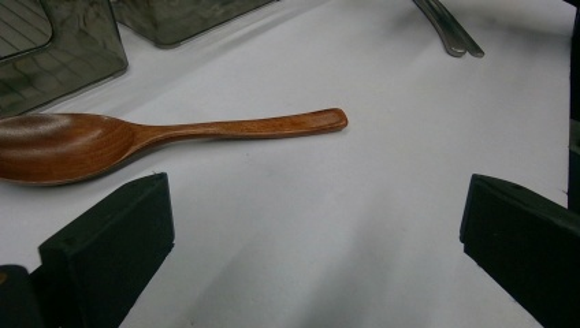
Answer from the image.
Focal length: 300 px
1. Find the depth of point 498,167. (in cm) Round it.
approximately 18 cm
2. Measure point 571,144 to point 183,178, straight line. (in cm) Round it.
approximately 27 cm
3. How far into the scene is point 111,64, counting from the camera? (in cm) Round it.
approximately 18 cm
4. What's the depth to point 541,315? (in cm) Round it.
approximately 6 cm
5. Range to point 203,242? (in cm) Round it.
approximately 13 cm
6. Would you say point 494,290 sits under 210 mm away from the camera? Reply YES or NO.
YES
